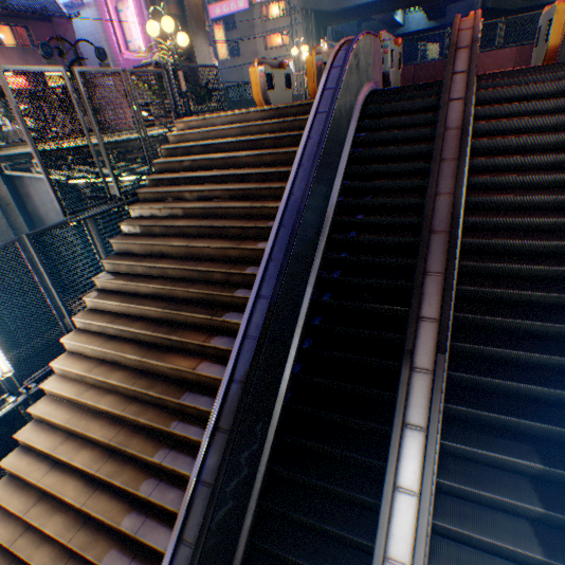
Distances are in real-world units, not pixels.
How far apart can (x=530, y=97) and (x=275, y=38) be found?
5127cm

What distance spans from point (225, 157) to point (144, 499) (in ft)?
20.2

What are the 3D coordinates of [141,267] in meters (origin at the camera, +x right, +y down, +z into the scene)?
(-2.70, -0.27, 6.49)

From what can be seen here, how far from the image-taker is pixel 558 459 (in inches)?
137

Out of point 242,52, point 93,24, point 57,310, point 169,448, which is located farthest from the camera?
point 242,52

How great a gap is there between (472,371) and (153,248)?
18.8 ft

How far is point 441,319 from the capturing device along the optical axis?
3.48 meters

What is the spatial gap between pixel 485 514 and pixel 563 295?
277 cm

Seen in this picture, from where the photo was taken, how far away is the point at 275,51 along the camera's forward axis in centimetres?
4772

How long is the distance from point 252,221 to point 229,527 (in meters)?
4.51

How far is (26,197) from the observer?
45.0 feet

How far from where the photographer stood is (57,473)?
16.5 ft

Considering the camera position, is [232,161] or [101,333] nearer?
[101,333]

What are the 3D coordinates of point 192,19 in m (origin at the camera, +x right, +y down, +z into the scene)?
(-4.73, -13.62, 18.66)

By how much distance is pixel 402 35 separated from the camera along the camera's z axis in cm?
5377

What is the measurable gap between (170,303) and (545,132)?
6.64 meters

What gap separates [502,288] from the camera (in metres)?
4.50

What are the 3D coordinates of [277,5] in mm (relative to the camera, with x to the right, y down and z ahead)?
(-633, -35112, 45829)

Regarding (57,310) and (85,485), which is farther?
(57,310)

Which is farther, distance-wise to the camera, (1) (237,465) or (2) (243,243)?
(2) (243,243)

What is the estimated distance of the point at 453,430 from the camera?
395 cm

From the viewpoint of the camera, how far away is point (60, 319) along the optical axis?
6409 mm

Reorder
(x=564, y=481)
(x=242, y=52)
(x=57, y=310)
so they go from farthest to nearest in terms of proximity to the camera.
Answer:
(x=242, y=52) → (x=57, y=310) → (x=564, y=481)
